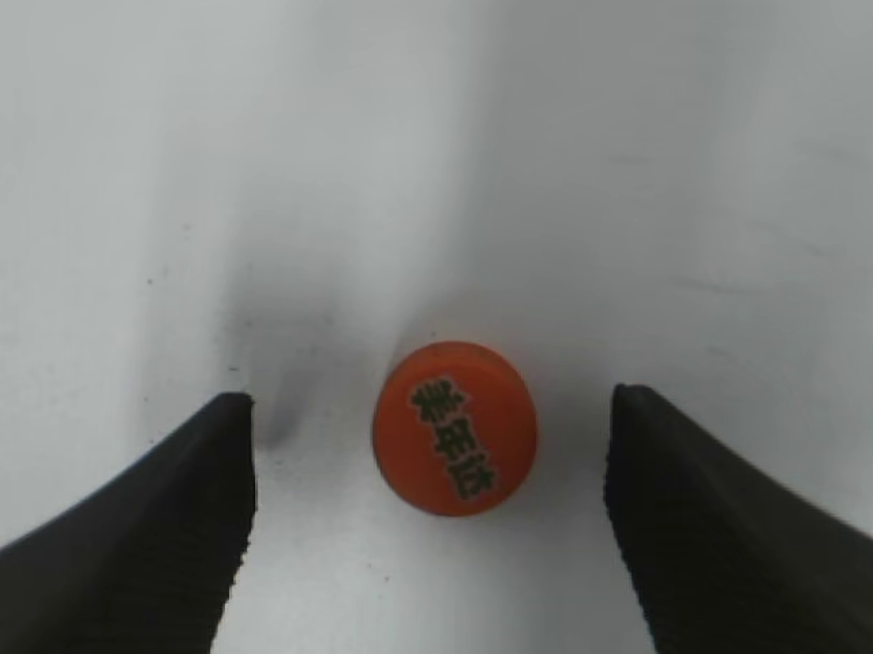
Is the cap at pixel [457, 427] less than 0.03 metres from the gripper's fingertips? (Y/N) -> Y
